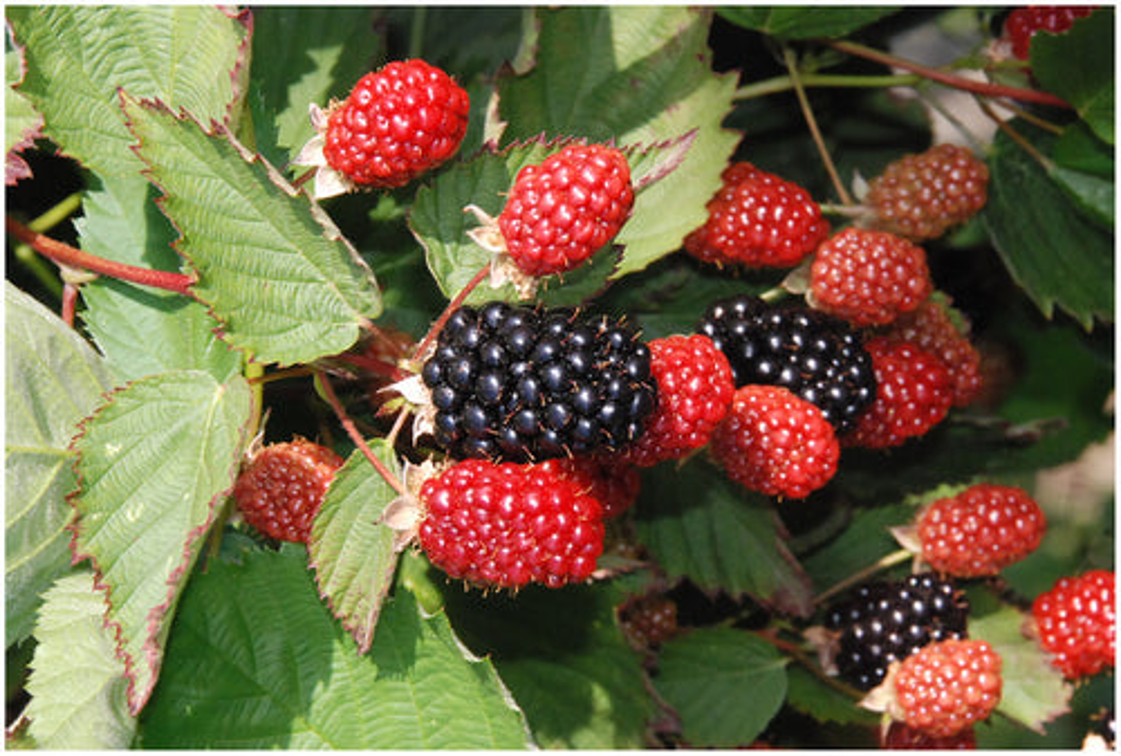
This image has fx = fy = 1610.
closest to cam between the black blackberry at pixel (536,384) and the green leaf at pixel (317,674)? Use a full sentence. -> Comparing the black blackberry at pixel (536,384) and the green leaf at pixel (317,674), the smaller distance from the camera belongs to the black blackberry.
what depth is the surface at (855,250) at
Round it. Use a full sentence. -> The surface at (855,250) appears at a camera distance of 24 cm.
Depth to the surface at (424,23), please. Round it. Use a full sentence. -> Judging by eye, the surface at (424,23) is 27 cm from the camera.
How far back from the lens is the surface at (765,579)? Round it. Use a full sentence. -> The picture puts the surface at (765,579) at a depth of 26 cm.
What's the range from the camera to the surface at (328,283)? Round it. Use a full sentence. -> Judging by eye, the surface at (328,283) is 21 cm from the camera.
